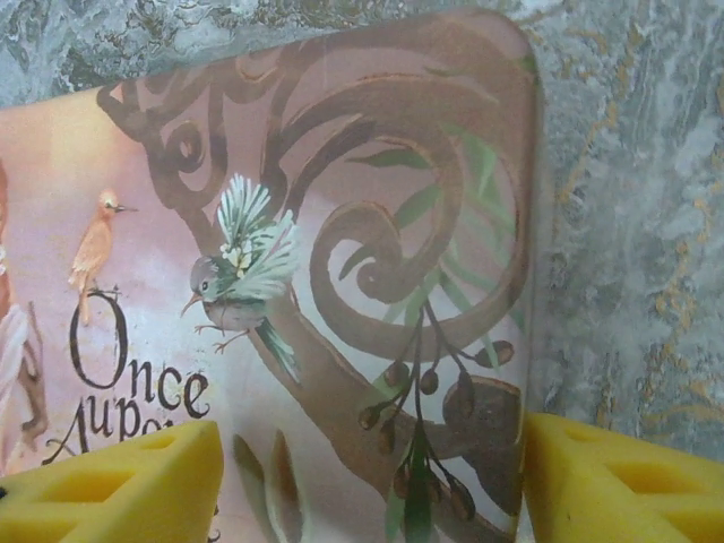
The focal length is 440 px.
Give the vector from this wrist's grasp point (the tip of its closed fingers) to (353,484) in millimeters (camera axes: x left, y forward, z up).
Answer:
(3, -7, -7)

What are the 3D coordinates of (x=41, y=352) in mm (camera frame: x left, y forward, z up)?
(96, 130, -24)

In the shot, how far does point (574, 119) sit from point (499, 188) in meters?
0.088

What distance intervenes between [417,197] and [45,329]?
0.118 metres

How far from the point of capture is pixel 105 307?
0.118m

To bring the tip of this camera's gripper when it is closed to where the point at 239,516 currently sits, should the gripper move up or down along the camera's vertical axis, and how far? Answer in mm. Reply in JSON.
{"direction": "down", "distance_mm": 19}

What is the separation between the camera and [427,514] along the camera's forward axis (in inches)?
3.18

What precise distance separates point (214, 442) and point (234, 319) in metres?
0.026

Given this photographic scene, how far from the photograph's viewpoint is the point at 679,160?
13.0 cm

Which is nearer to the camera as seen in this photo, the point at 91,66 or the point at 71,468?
the point at 71,468

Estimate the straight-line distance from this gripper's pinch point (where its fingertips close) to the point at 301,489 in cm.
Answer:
1.7

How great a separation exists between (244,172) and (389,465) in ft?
0.224

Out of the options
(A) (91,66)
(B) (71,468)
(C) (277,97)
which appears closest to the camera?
(B) (71,468)

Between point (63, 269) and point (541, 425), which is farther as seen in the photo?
point (63, 269)

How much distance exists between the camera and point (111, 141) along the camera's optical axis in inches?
4.59

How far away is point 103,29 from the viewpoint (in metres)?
0.257

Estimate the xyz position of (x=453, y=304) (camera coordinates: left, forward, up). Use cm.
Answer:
(-1.6, 7.9, -0.6)

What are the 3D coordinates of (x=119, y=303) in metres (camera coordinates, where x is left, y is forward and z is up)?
(0.064, 0.115, -0.008)

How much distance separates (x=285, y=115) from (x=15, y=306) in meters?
0.110

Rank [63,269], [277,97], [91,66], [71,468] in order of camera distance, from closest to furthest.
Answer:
1. [71,468]
2. [277,97]
3. [63,269]
4. [91,66]

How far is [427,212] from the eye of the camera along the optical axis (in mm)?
81

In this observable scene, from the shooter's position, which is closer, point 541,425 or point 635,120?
point 541,425

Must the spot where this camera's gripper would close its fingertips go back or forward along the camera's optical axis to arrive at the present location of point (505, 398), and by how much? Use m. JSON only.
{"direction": "back", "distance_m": 0.018}

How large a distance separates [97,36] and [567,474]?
318 millimetres

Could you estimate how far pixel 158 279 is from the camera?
0.358 feet

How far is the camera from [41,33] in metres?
0.287

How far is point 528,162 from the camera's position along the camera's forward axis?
0.246ft
